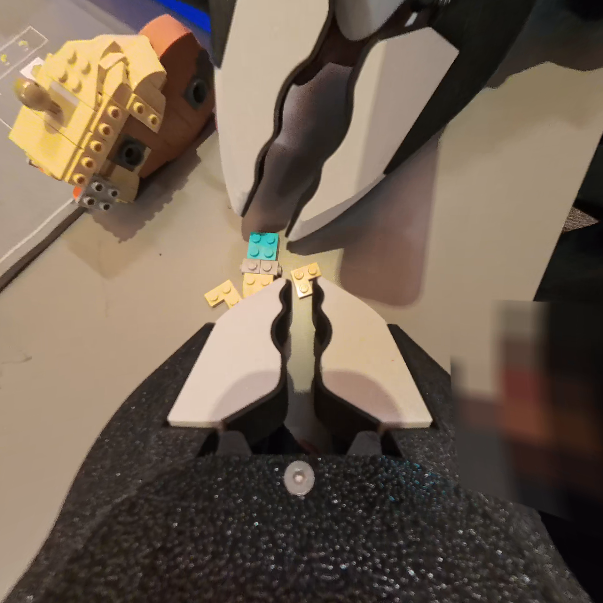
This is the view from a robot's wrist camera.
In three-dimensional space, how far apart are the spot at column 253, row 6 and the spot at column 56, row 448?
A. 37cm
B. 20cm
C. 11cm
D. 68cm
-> B.
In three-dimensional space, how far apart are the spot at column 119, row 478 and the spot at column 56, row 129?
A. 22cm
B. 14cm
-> B.
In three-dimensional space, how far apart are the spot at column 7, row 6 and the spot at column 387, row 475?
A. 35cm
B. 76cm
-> A.
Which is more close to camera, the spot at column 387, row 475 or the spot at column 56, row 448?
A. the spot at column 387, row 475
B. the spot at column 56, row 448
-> A.
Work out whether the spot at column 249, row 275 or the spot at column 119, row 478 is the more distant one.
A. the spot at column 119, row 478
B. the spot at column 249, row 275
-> B.
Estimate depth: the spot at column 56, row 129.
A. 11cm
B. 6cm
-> A.
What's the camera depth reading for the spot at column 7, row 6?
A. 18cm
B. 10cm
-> A.
